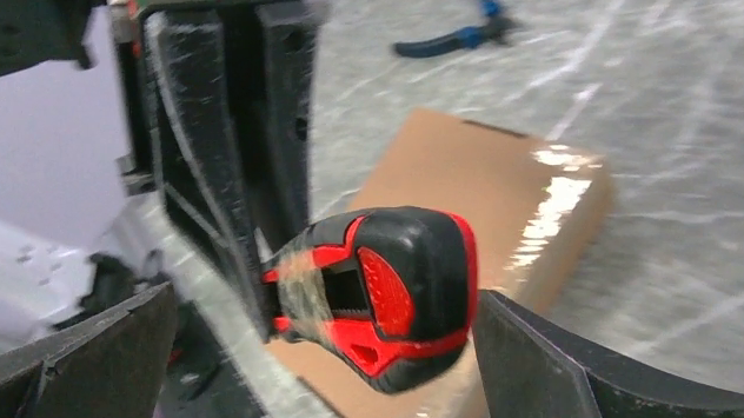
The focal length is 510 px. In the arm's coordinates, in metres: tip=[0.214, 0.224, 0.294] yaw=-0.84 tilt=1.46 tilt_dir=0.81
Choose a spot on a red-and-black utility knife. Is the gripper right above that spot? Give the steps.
Red-and-black utility knife: pixel (378, 261)
Going straight down, the gripper lands at: (325, 299)
Error right in the image ≈ 0.039 m
Error up in the image ≈ -0.018 m (measured parallel to the ground, though from here the point appears above the landing spot)
Image right, in the arm's axes = (cos(yaw), sin(yaw)) = (cos(-0.84), sin(-0.84)) = (0.667, -0.745)
Image up, in the arm's axes = (-sin(yaw), cos(yaw)) = (0.745, 0.667)
Move = error right × image right + error up × image up = 0.039 × (0.667, -0.745) + (-0.018) × (0.745, 0.667) = (0.013, -0.041) m
Goal = tip + move = (0.214, 0.224) + (0.013, -0.041) = (0.227, 0.183) m
Length of the move = √(0.013² + (-0.041)²) = 0.043 m
Lined up (within 0.02 m)? 0.043 ≥ 0.02, so no
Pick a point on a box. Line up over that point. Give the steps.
Box: pixel (527, 187)
Going straight down, the gripper lands at: (325, 299)
Error right in the image ≈ 0.025 m
Error up in the image ≈ 0.167 m
Image right, in the arm's axes = (cos(yaw), sin(yaw)) = (cos(-0.84), sin(-0.84)) = (0.667, -0.745)
Image up, in the arm's axes = (-sin(yaw), cos(yaw)) = (0.745, 0.667)
Move = error right × image right + error up × image up = 0.025 × (0.667, -0.745) + 0.167 × (0.745, 0.667) = (0.141, 0.093) m
Goal = tip + move = (0.214, 0.224) + (0.141, 0.093) = (0.355, 0.317) m
Length of the move = √(0.141² + 0.093²) = 0.169 m
Lined up already (within 0.02 m)? 0.169 ≥ 0.02, so no
